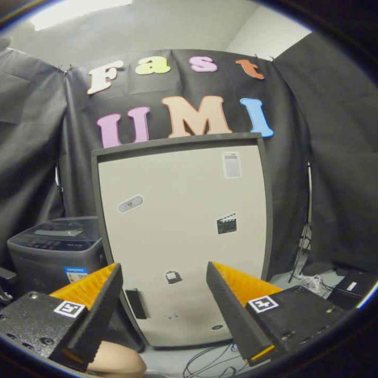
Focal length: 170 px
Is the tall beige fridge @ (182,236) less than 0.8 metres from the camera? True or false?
true
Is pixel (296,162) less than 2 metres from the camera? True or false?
true
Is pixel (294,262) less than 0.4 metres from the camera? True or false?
false
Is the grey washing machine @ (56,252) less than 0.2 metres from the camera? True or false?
false
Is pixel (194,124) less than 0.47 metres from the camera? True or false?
false
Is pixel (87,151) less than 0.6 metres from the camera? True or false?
false
